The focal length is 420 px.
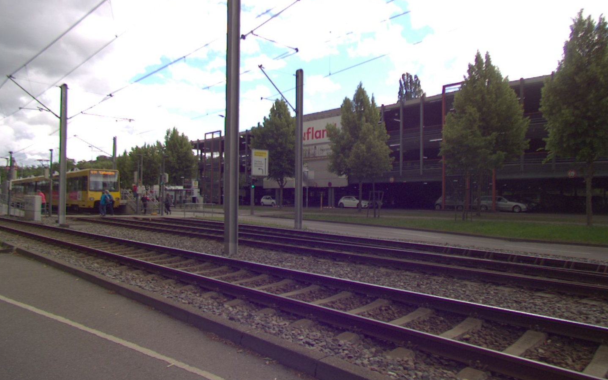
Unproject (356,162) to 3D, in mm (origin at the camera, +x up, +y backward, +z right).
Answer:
(1889, -29391, 3625)

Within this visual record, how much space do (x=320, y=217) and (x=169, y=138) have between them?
3474 centimetres

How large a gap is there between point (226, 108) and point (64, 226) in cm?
1344

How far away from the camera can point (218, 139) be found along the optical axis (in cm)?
6828

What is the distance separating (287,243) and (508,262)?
6.60m

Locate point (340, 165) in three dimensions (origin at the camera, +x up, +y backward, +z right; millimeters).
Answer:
(2076, -37059, 3178)

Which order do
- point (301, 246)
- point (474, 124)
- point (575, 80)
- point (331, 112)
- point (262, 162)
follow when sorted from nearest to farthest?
point (301, 246) < point (575, 80) < point (474, 124) < point (262, 162) < point (331, 112)

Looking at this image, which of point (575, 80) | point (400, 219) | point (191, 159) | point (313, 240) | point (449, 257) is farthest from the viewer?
point (191, 159)

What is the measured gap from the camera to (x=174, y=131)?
60.4 metres

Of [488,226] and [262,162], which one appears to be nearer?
[488,226]

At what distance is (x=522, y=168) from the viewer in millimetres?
35135

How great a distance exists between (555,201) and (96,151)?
47686mm

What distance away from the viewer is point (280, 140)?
4227 centimetres

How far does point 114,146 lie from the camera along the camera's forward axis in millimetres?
42775

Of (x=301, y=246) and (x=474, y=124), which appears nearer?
(x=301, y=246)

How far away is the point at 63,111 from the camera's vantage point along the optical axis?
2272 cm

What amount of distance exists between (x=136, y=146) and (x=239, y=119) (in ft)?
206

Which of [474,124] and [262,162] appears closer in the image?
[474,124]

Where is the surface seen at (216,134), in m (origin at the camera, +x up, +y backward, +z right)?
(8.86, -68.76, -14.33)

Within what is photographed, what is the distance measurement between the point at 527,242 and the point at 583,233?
2.36 metres

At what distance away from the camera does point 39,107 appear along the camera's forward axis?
21.9 meters

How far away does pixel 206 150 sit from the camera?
233 feet

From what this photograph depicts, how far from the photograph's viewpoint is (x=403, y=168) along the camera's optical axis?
4339 centimetres
